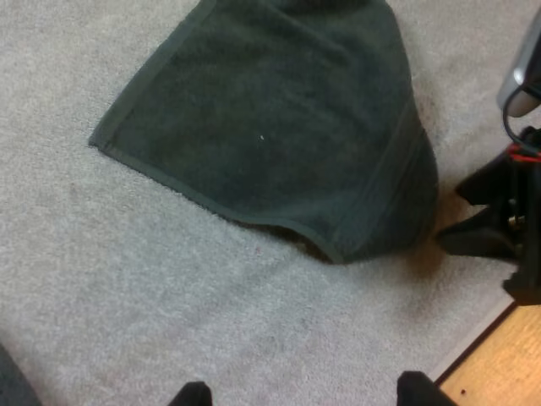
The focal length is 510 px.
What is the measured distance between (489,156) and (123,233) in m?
0.314

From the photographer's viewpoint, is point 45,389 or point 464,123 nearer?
point 45,389

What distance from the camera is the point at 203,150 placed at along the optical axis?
0.377 meters

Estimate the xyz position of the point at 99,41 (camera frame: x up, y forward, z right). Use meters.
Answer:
(0.124, 0.378, -0.133)

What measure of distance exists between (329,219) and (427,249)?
0.102 metres

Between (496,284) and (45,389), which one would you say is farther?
(496,284)

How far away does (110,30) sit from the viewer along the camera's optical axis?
1.258 ft

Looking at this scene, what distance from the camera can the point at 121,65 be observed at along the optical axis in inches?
14.89

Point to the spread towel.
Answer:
(270, 118)

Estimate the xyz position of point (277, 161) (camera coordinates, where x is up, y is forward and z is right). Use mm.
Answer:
(38, 390, -3)

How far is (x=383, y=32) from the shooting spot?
0.446m

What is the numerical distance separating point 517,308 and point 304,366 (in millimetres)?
186

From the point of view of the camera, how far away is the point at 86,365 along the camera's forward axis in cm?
31.6

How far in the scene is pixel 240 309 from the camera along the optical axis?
1.159ft

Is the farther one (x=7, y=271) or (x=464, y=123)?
(x=464, y=123)

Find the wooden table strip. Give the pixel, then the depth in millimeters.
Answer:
[499, 364], 397 millimeters

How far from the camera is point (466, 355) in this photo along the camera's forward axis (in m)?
0.393

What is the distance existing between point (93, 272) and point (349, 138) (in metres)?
0.215

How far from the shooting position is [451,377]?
388 millimetres
